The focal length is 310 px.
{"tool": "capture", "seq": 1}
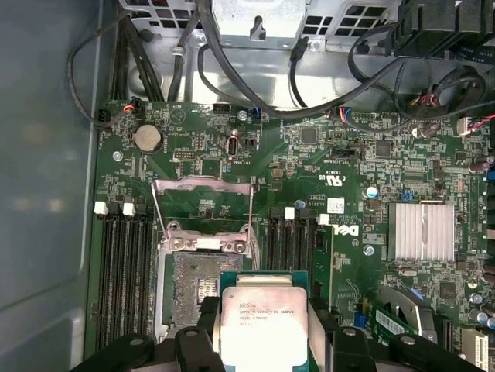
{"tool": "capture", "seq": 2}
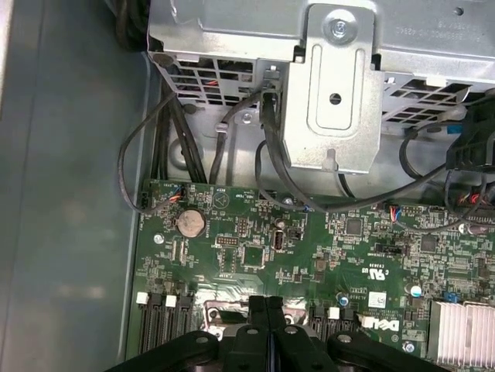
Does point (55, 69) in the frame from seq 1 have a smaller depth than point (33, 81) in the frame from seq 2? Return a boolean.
False

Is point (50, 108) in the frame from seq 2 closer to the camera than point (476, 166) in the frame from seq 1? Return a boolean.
True

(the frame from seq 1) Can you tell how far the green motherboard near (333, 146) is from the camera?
23.7 cm

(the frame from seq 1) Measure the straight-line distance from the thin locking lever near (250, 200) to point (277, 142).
4.9 cm

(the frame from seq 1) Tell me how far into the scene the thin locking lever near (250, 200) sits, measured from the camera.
23.1 cm

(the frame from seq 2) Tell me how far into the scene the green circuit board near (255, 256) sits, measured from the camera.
23.1 cm

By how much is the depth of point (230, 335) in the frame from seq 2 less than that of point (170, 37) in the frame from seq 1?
14.8 cm

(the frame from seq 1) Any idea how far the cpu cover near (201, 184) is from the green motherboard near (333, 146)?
10.4 cm

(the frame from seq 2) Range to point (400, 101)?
19.5 cm

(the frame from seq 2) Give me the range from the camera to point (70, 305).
14.8 cm

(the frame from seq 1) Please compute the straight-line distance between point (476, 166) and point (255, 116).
17.1 cm

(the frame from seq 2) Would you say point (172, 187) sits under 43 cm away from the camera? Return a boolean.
True

